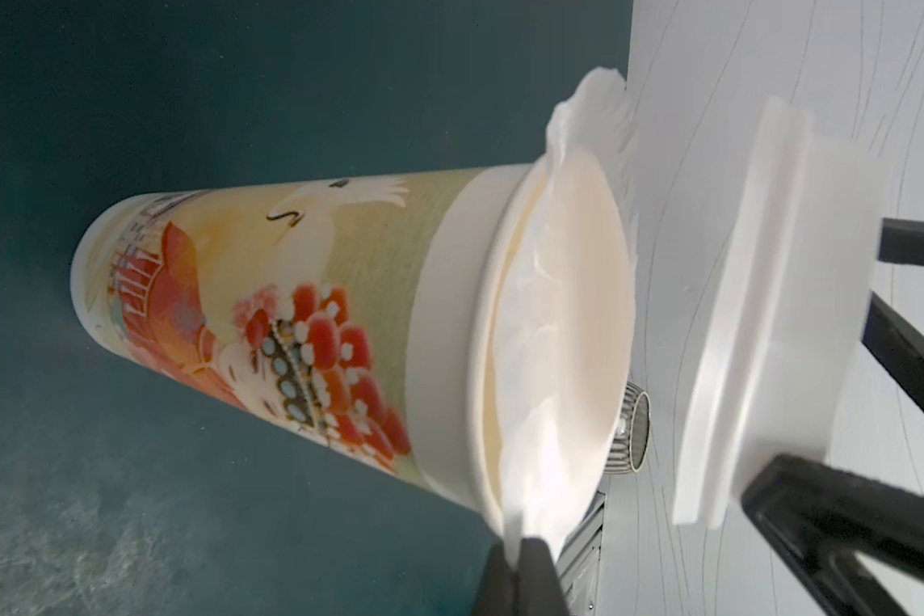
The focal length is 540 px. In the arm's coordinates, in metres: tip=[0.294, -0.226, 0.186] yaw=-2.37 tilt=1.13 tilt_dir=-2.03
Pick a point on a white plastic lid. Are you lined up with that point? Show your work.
White plastic lid: pixel (790, 310)
Where the gripper would land if it went straight down: (22, 402)
Gap right in the image: about 0.025 m
Gap up in the image: about 0.044 m
Image right, in the arm's axes = (cos(yaw), sin(yaw)) = (cos(-2.37), sin(-2.37)) = (-0.717, -0.697)
Image up, in the arm's axes = (-sin(yaw), cos(yaw)) = (0.697, -0.717)
Move = gap right * image right + gap up * image up = 0.025 * (-0.717, -0.697) + 0.044 * (0.697, -0.717) = (0.013, -0.049) m
New position = tip + move = (0.294, -0.226) + (0.013, -0.049) = (0.307, -0.275) m
Distance to move = sqrt(0.013^2 + (-0.049)^2) = 0.051 m
Lined up (within 0.02 m)? 0.051 >= 0.02, so no
